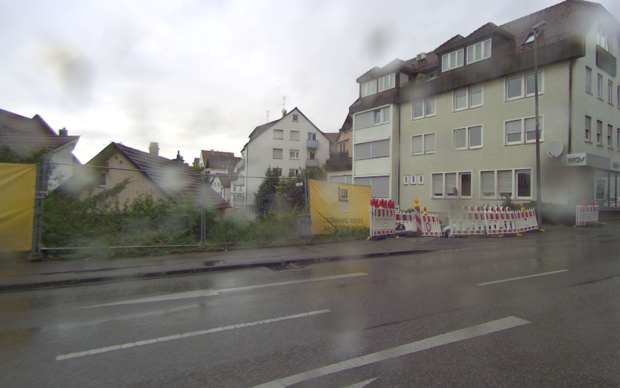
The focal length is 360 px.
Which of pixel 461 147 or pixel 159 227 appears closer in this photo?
pixel 159 227

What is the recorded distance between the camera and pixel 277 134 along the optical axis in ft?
173

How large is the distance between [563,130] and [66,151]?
3425 cm

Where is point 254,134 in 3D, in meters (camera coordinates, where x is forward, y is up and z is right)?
(51.40, 8.13, -7.91)

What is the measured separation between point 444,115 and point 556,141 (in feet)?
25.9

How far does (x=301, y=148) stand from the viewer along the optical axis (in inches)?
2110

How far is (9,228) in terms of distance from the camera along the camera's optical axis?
24.8ft

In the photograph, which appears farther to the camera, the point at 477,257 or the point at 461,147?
the point at 461,147

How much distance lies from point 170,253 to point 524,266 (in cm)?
2121

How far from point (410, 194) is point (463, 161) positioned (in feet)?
17.0

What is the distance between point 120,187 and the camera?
16362 millimetres

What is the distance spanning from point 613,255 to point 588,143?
15.6 m

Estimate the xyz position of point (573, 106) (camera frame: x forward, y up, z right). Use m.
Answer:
(19.78, 4.75, 14.82)

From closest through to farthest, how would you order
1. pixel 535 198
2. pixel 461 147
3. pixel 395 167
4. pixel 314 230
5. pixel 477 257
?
pixel 314 230
pixel 477 257
pixel 535 198
pixel 461 147
pixel 395 167

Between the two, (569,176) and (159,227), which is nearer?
(159,227)

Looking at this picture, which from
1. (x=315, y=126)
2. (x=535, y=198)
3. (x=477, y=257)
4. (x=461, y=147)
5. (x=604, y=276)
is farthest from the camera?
(x=315, y=126)

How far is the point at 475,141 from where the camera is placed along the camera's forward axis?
29248mm

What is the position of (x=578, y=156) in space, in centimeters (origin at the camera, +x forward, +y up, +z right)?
(1912, 197, 1460)

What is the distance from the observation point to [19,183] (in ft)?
25.2

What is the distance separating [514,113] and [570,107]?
3.06 m

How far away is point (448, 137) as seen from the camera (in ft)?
85.3

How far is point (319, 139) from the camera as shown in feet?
178

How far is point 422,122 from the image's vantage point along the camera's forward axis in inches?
1099
